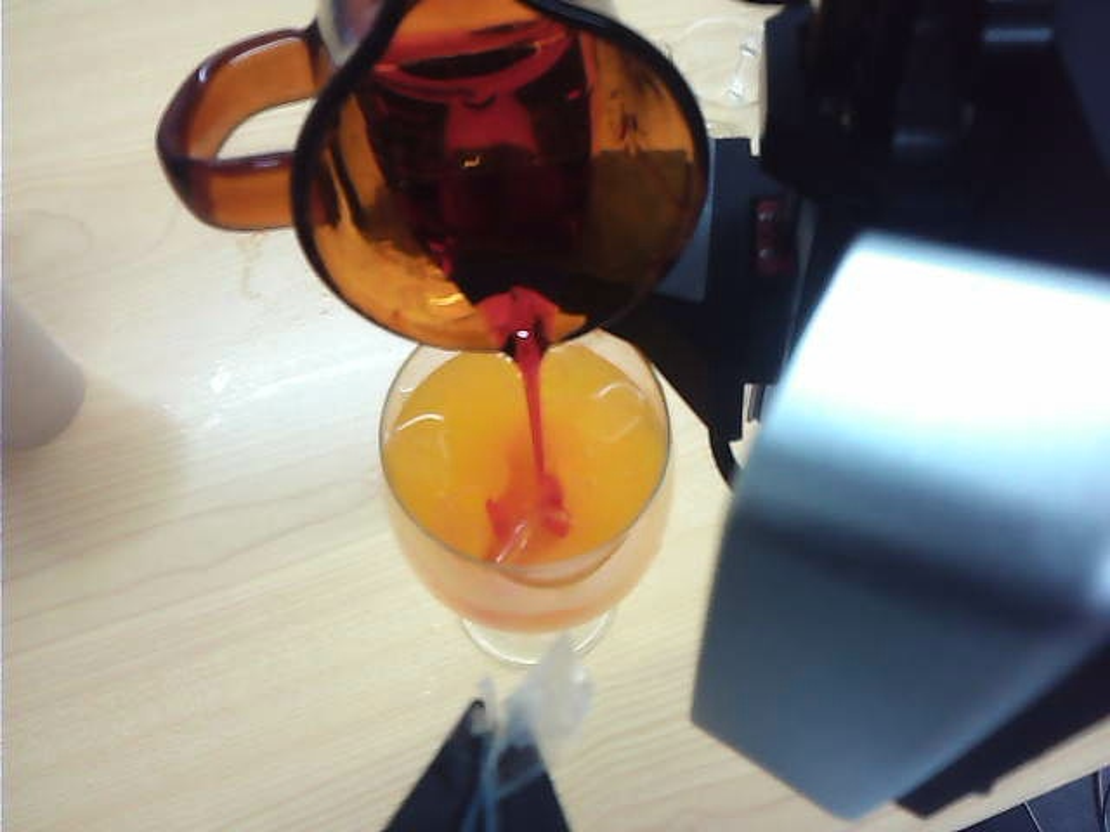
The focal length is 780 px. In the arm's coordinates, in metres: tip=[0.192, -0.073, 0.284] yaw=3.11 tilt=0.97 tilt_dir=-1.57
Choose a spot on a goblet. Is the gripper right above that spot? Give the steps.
Goblet: pixel (526, 479)
Going straight down, the gripper lands at: (562, 790)
Error right in the picture ≈ -0.004 m
Error up in the picture ≈ 0.062 m
Picture right, in the arm's axes = (cos(yaw), sin(yaw)) = (cos(3.11), sin(3.11)) = (-1.000, 0.032)
Picture up, in the arm's axes = (-sin(yaw), cos(yaw)) = (-0.032, -1.000)
Move = error right * picture right + error up * picture up = -0.004 * (-1.000, 0.032) + 0.062 * (-0.032, -1.000) = (0.002, -0.062) m
Goal = tip + move = (0.192, -0.073) + (0.002, -0.062) = (0.194, -0.135) m
Distance to move = sqrt(0.002^2 + (-0.062)^2) = 0.062 m
Lined up (within 0.02 m)? 0.062 >= 0.02, so no
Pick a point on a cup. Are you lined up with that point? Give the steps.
Cup: pixel (500, 174)
Going straight down, the gripper lands at: (562, 790)
Error right in the picture ≈ -0.004 m
Error up in the picture ≈ 0.080 m
Picture right, in the arm's axes = (cos(yaw), sin(yaw)) = (cos(3.11), sin(3.11)) = (-1.000, 0.032)
Picture up, in the arm's axes = (-sin(yaw), cos(yaw)) = (-0.032, -1.000)
Move = error right * picture right + error up * picture up = -0.004 * (-1.000, 0.032) + 0.080 * (-0.032, -1.000) = (0.001, -0.080) m
Goal = tip + move = (0.192, -0.073) + (0.001, -0.080) = (0.193, -0.153) m
Distance to move = sqrt(0.001^2 + (-0.080)^2) = 0.080 m
Lined up (within 0.02 m)? 0.080 >= 0.02, so no
